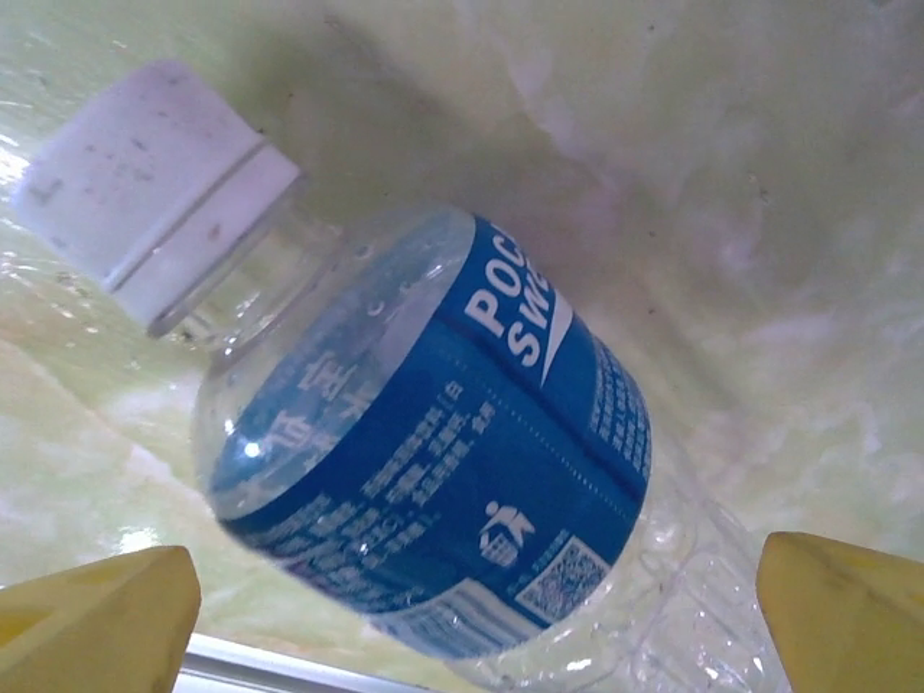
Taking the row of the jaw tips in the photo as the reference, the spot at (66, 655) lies below it.
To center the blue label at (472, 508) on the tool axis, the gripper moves 1 mm left and 25 mm up.
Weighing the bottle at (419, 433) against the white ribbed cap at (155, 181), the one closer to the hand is the bottle.
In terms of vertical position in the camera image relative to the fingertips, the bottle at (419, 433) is further up.
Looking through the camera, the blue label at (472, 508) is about 70 mm away.
